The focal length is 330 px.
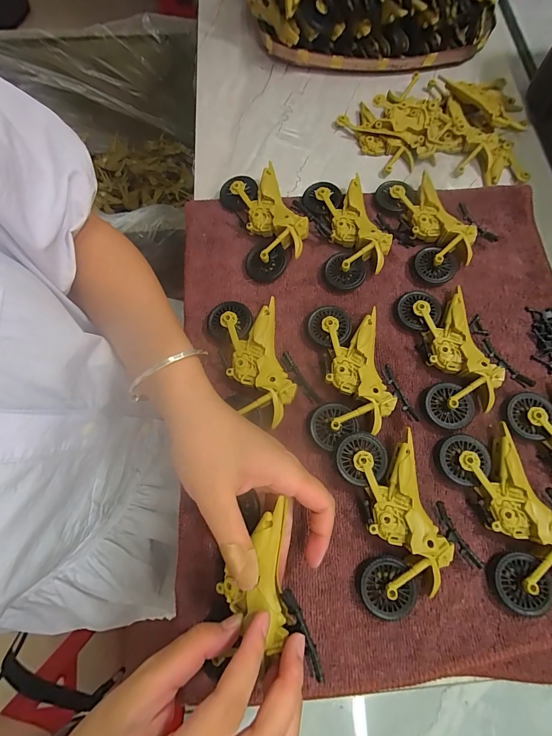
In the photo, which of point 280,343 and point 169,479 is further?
point 169,479

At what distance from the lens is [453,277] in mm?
291

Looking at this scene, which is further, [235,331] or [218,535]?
[235,331]

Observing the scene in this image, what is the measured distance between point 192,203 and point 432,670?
1.362 feet

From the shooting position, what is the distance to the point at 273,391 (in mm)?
253

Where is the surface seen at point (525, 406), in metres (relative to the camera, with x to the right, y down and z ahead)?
(0.196, 0.030, 0.257)

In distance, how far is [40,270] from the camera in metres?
0.213

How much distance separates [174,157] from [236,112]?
49.0 centimetres

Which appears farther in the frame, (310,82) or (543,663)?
(310,82)

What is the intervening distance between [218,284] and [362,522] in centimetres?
22.8

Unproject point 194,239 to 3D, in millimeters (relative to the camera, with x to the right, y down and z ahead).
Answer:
(-77, -123, 314)

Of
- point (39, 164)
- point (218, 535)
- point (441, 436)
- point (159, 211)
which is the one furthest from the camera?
point (159, 211)

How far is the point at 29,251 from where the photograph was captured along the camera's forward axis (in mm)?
199

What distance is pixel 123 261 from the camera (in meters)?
0.261

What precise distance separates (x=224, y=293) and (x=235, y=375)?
83mm

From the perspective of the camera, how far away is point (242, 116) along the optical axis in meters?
0.366

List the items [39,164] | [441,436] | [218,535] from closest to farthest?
[218,535]
[39,164]
[441,436]

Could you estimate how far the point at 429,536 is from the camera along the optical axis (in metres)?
0.224

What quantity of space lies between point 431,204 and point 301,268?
5.30 inches

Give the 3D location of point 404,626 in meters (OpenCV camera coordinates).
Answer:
(0.086, 0.171, 0.227)

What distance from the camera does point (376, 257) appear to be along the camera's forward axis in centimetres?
29.7

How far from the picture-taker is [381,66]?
36.2 centimetres

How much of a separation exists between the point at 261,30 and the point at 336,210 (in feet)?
0.877
